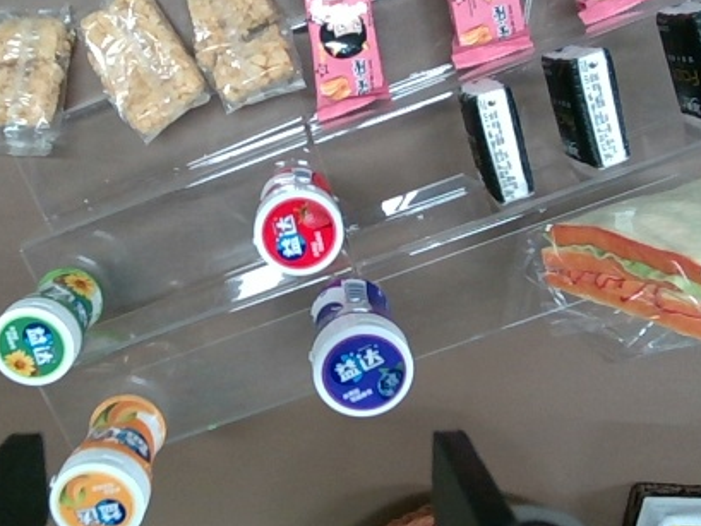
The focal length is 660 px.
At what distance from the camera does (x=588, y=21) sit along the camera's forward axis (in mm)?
490

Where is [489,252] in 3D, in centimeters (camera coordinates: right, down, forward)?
(12.0, -1.0, 59.6)

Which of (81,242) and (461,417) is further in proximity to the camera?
(461,417)

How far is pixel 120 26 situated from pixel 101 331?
0.891 ft

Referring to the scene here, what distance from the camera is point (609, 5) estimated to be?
1.590 ft

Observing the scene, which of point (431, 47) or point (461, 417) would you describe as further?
point (461, 417)

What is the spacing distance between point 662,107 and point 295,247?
357mm

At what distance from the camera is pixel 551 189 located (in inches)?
21.18

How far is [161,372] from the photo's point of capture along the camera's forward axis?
60.5 centimetres

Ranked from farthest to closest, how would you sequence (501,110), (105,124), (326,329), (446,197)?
(446,197) → (105,124) → (501,110) → (326,329)

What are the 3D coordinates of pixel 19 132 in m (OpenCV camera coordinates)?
(-0.256, -0.101, 0.483)

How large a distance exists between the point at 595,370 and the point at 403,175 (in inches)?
10.29

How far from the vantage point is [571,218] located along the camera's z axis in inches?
16.74

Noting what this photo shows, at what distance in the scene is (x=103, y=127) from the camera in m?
0.534

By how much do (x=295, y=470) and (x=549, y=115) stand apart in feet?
1.303

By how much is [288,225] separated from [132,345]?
0.883 ft

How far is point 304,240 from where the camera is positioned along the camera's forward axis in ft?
1.327

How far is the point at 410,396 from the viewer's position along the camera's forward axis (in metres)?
0.635

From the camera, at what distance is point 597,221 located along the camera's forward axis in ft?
1.337

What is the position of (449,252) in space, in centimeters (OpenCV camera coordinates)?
(8.6, -1.0, 59.2)

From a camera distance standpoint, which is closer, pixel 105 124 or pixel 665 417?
pixel 105 124

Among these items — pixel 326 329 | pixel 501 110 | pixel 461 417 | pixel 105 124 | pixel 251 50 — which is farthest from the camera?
pixel 461 417

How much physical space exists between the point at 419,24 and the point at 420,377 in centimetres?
31.6
